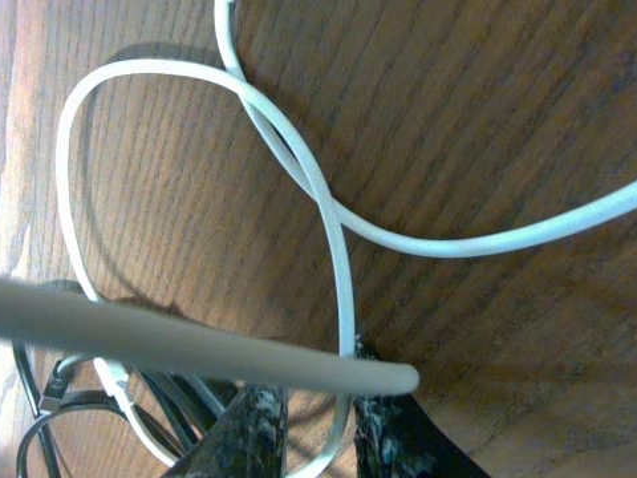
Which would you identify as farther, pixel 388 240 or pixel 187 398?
pixel 187 398

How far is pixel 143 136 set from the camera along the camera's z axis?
11.6cm

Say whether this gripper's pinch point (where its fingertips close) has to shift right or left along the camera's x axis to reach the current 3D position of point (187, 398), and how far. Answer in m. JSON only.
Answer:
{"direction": "left", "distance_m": 0.038}

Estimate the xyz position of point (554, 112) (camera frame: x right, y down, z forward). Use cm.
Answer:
(3.6, -1.9, 6.5)

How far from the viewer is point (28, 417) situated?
0.219 metres

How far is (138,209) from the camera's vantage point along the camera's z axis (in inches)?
4.96

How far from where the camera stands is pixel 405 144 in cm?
7.8

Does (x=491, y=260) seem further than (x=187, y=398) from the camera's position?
No

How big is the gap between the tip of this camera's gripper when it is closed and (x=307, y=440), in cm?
2.5

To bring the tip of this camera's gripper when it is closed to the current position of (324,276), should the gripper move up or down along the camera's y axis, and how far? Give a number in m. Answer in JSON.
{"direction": "up", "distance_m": 0.026}

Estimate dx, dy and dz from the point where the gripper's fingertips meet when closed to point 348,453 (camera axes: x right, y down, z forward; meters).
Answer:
(0.008, 0.018, 0.010)

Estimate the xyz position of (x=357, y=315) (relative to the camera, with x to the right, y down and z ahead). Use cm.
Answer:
(0.8, 1.7, 9.4)

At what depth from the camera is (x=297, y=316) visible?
0.104 m

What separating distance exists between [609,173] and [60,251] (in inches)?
6.56

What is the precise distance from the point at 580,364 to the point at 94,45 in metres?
0.137

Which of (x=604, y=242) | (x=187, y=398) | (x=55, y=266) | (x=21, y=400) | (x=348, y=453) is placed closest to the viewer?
(x=604, y=242)

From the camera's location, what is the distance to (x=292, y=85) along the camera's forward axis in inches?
3.46

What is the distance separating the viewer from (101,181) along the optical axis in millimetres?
132

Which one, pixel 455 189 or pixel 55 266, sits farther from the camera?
pixel 55 266

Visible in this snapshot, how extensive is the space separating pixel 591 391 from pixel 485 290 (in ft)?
0.077

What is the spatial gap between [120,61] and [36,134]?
5.5 cm

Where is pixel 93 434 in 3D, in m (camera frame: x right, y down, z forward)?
(-0.095, 0.083, 0.181)

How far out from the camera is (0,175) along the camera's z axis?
0.545 ft

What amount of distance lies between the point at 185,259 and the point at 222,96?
0.153 ft

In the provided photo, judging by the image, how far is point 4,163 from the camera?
16.2cm

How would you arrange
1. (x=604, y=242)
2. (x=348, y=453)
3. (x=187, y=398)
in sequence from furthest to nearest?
(x=187, y=398), (x=348, y=453), (x=604, y=242)

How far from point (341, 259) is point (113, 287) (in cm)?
9.1
